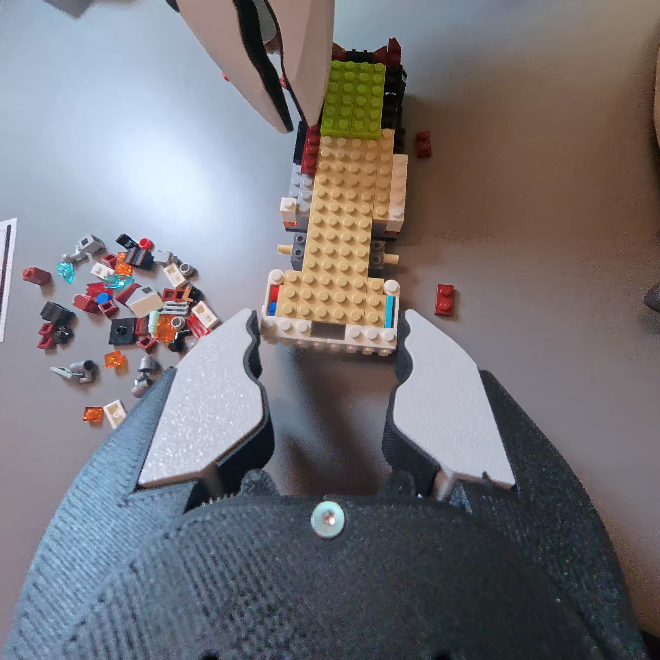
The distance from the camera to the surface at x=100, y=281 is 182 millimeters.
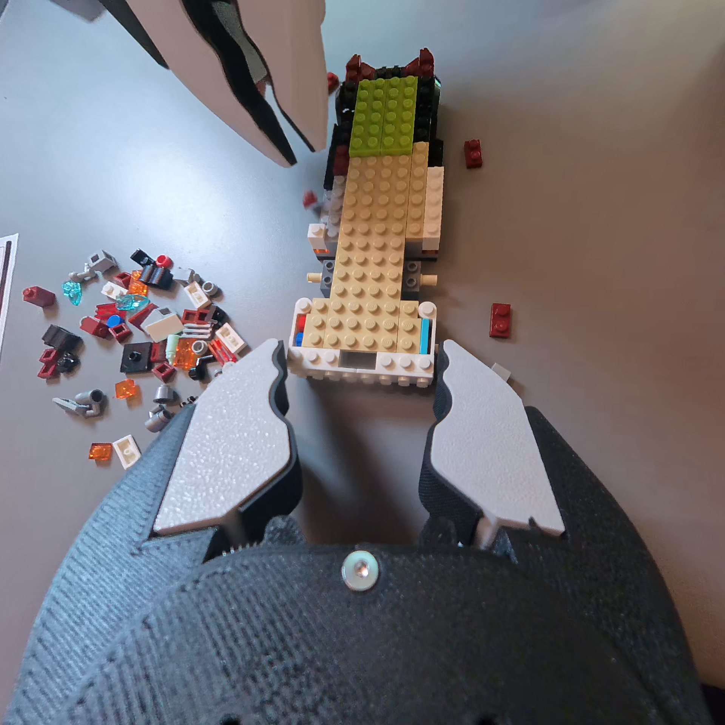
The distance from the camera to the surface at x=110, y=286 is 178 millimeters.
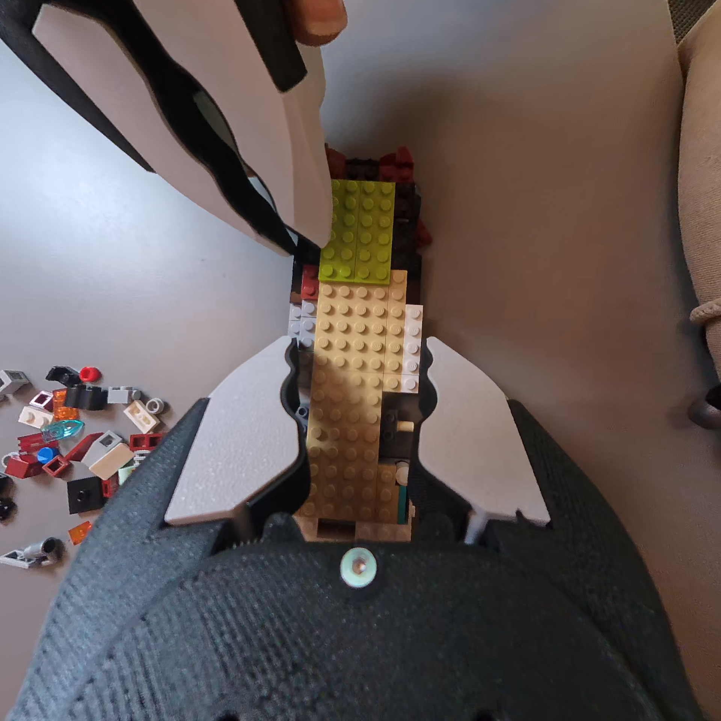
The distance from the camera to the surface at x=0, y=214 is 167 millimeters.
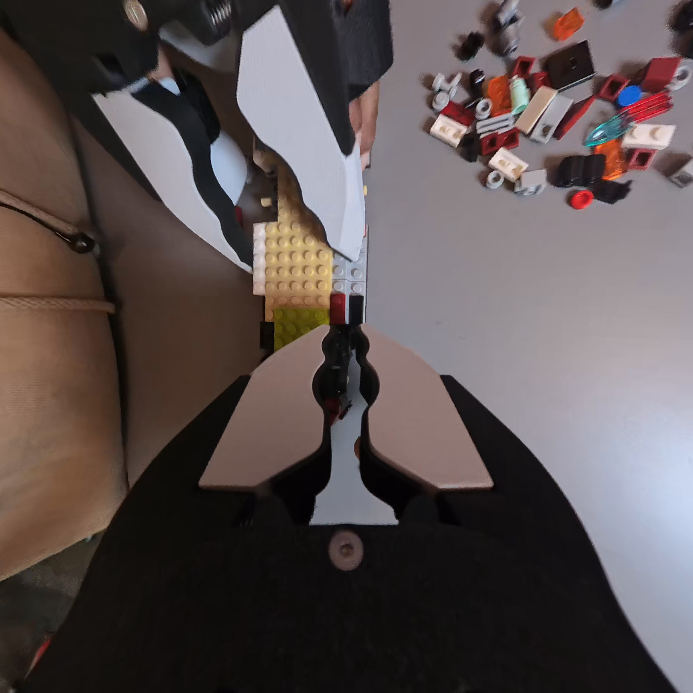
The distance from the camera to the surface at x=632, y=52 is 128 millimeters.
